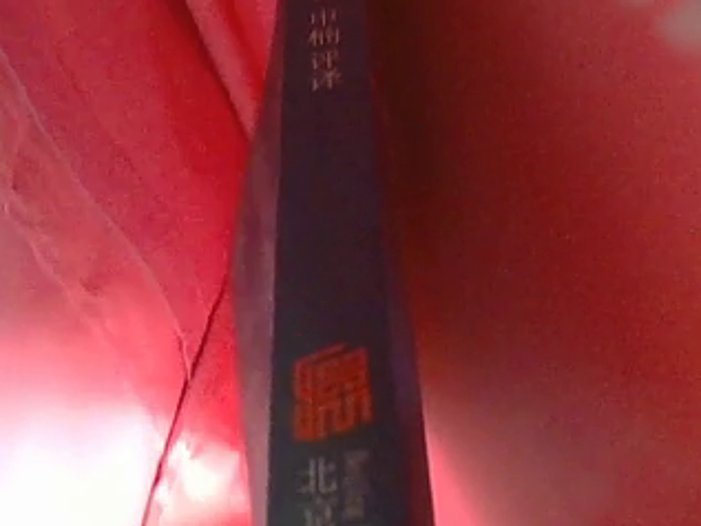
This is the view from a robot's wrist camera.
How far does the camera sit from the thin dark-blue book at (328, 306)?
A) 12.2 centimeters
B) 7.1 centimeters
B
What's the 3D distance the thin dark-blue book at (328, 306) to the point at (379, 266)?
0.5 centimeters
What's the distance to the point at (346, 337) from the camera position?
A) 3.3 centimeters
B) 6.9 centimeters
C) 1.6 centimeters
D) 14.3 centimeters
B
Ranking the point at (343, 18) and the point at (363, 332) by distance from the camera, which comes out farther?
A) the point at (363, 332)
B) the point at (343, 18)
B
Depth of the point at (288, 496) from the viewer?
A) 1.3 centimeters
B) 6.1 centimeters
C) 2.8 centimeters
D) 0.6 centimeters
B
